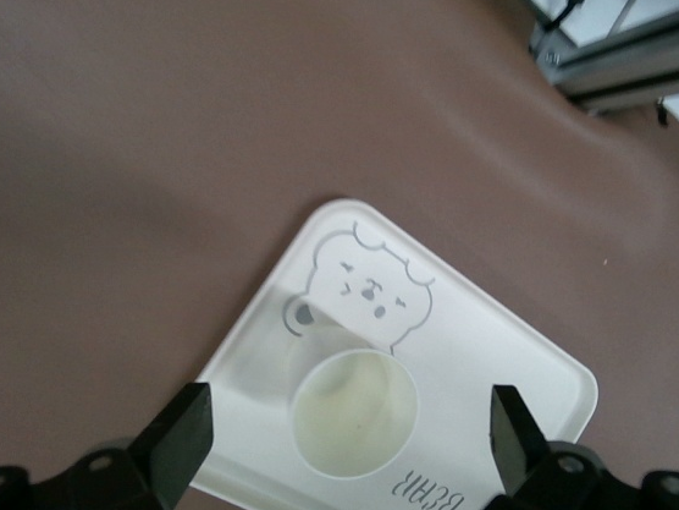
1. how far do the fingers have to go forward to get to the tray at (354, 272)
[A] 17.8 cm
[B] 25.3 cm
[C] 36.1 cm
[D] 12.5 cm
[A] 17.8 cm
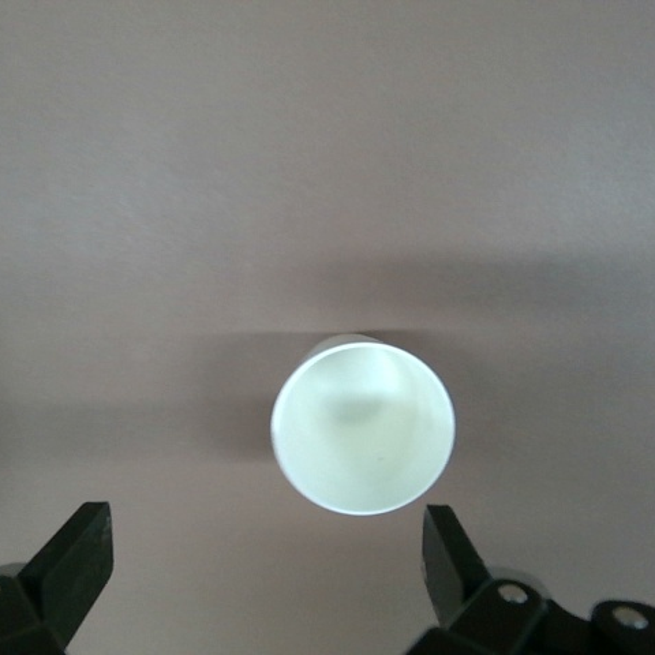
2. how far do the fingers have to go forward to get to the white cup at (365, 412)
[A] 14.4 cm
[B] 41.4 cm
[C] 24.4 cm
[A] 14.4 cm
